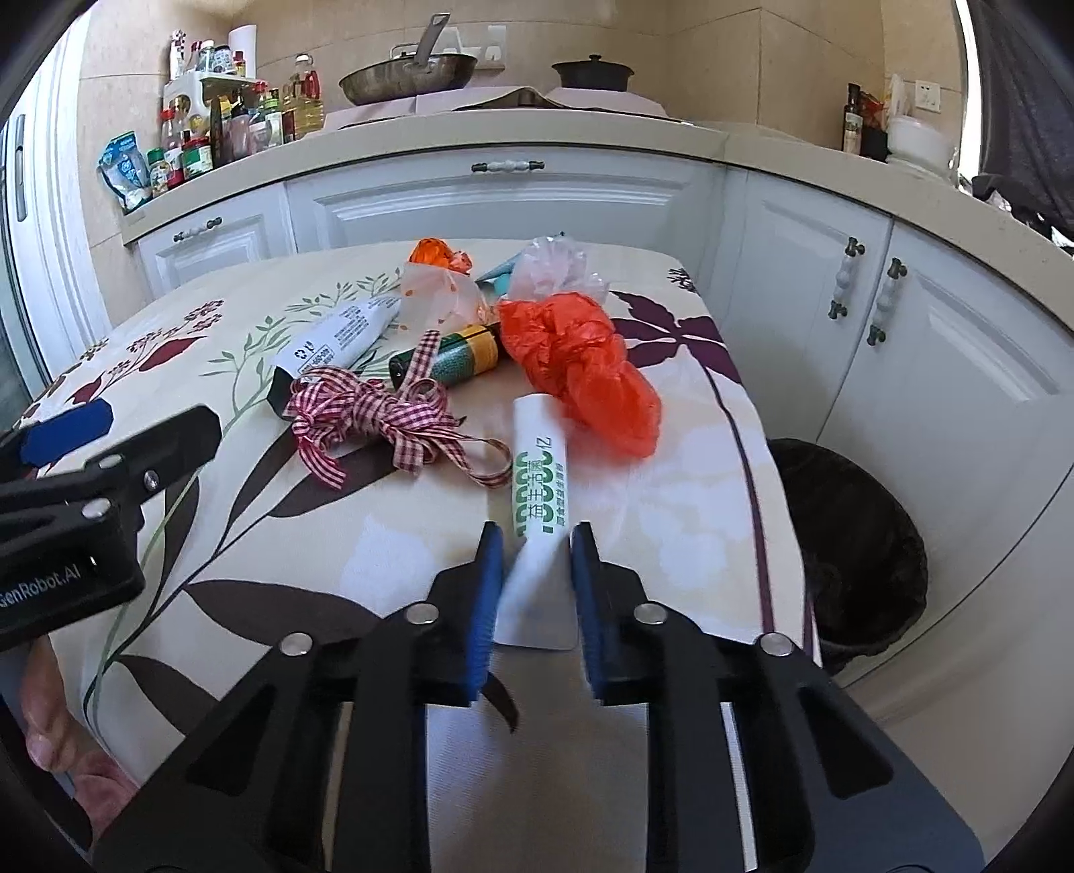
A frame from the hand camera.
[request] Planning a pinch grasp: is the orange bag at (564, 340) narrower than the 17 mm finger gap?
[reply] no
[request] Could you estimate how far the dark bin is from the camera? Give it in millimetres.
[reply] 380
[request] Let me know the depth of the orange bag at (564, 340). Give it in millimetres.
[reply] 157
